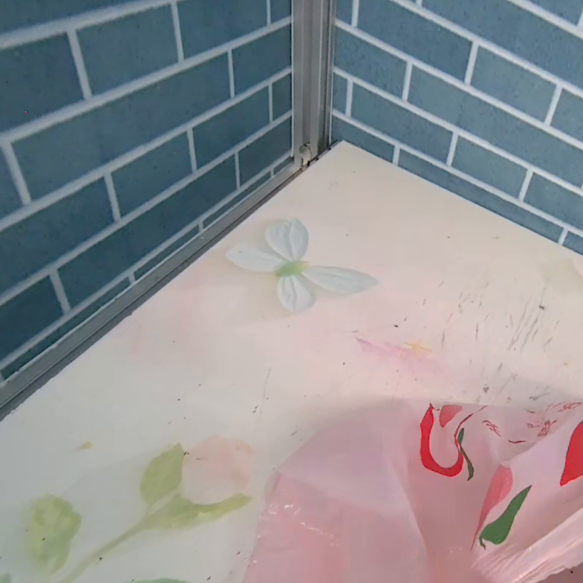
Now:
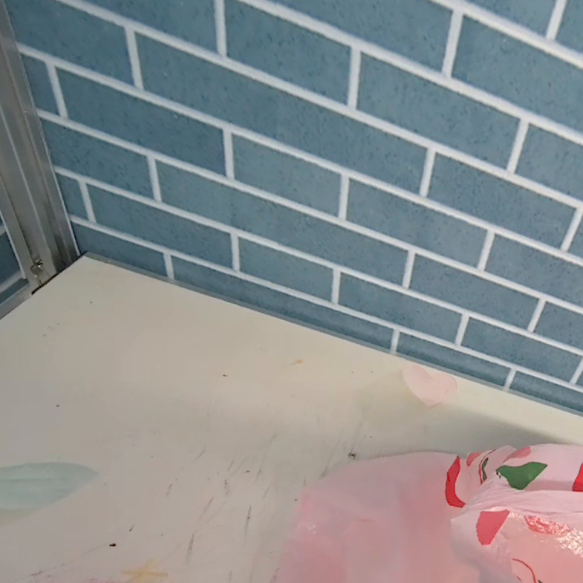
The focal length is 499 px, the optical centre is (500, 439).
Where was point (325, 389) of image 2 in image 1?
[518, 260]
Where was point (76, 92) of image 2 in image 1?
[369, 6]
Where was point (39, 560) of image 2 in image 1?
[355, 324]
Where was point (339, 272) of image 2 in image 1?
[531, 172]
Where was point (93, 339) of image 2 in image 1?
[359, 197]
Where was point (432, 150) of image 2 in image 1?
out of view
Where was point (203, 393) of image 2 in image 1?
[435, 247]
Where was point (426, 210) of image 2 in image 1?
out of view
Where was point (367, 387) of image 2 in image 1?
[547, 265]
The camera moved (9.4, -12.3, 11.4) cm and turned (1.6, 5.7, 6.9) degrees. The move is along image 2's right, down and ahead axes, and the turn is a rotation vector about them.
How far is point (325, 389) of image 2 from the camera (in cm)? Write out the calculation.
Match in image 1: (518, 260)
Lens distortion: small, but non-square pixels can throw off triangulation
Depth ≈ 43.1 cm
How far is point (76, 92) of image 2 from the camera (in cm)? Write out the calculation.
Match in image 1: (369, 6)
Lens distortion: small, but non-square pixels can throw off triangulation
Depth ≈ 38.0 cm
